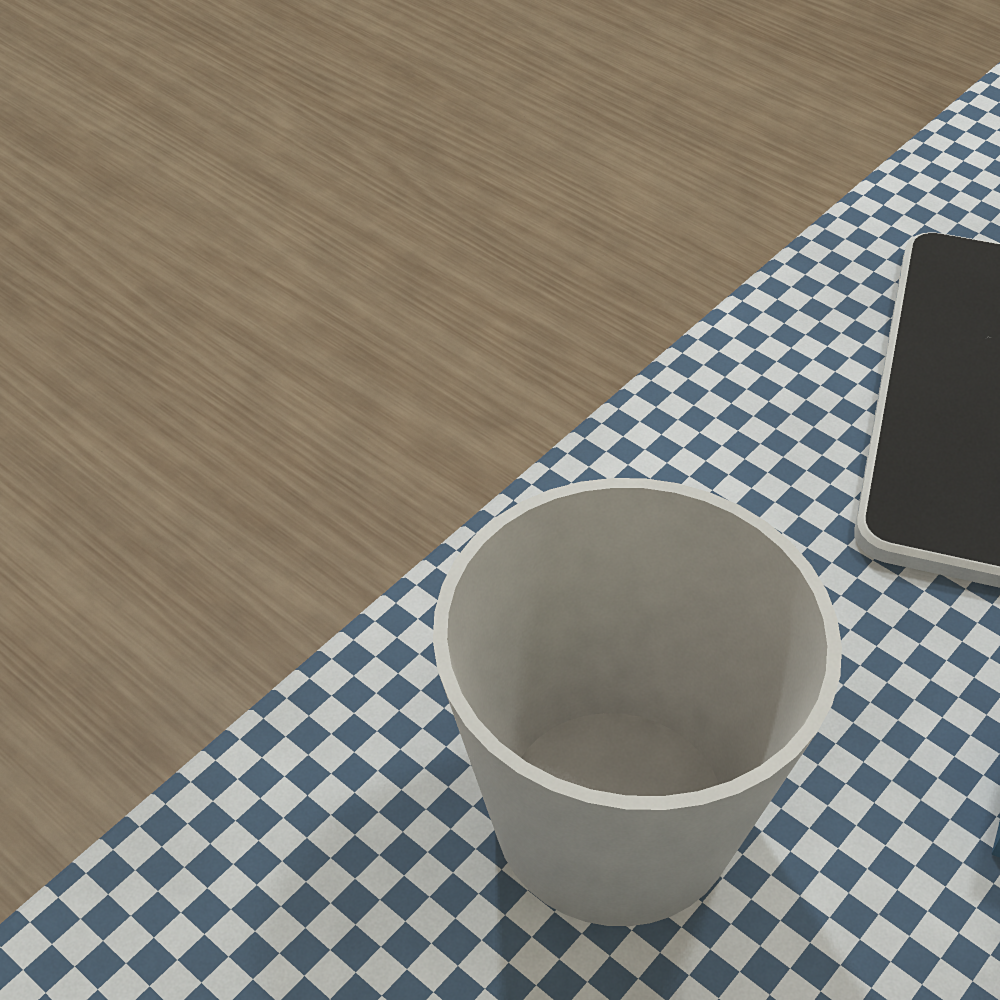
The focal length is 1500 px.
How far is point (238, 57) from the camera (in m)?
2.12
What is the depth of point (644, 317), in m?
1.76
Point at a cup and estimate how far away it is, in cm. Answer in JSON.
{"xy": [632, 686], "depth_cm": 38.2}
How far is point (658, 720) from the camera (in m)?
0.39
